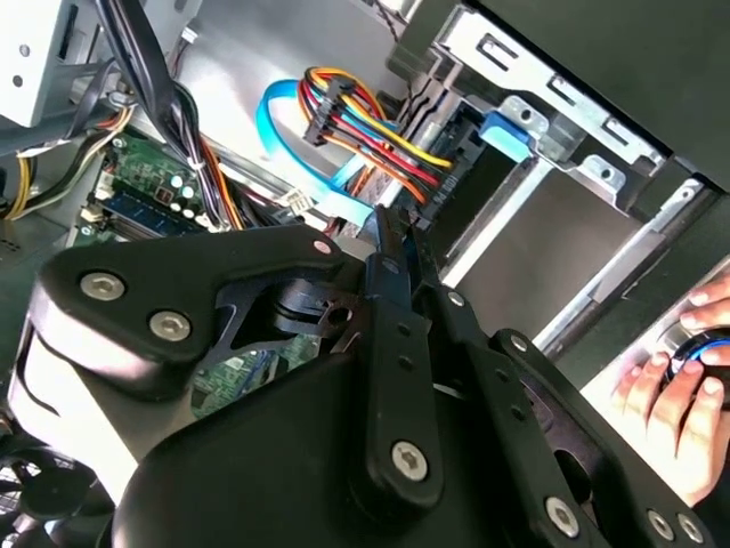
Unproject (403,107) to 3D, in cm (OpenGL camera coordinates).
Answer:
(2.2, 9.2, -25.4)

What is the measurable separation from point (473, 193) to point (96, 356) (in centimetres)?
13.4

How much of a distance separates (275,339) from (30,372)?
4.9cm

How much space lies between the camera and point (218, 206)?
0.26 metres

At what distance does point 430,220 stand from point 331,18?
179 millimetres

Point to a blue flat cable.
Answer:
(266,128)

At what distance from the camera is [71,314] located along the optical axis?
0.06 metres

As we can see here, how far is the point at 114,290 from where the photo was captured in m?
0.07

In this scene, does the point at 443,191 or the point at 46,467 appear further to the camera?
the point at 46,467

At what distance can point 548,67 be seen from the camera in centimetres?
12.9

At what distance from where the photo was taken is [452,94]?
171 mm

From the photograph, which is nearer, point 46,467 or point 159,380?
point 159,380

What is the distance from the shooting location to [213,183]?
9.78 inches

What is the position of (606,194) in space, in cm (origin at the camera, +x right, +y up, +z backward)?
(8.9, 2.8, -16.4)

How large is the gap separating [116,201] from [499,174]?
247mm

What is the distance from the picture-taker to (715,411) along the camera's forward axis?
343 mm

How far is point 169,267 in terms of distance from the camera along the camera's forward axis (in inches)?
3.16
